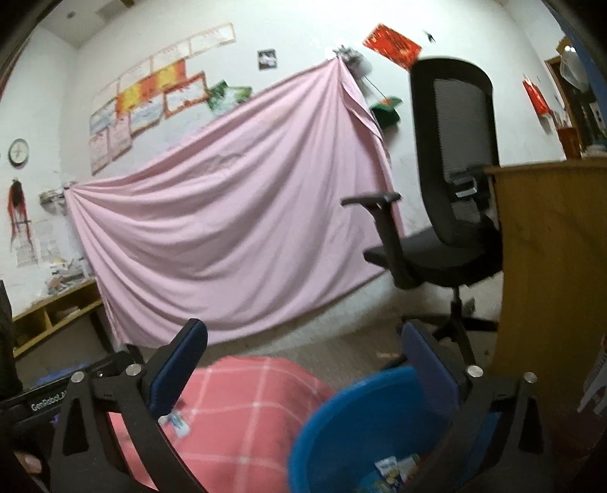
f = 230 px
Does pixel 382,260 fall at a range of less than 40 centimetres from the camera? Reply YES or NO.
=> NO
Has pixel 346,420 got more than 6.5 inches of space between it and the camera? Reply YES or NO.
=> YES
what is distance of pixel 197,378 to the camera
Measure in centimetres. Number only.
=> 33.6
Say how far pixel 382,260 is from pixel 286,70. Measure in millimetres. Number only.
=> 1043
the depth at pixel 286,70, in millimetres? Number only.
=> 930
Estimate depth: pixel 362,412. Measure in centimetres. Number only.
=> 27.2
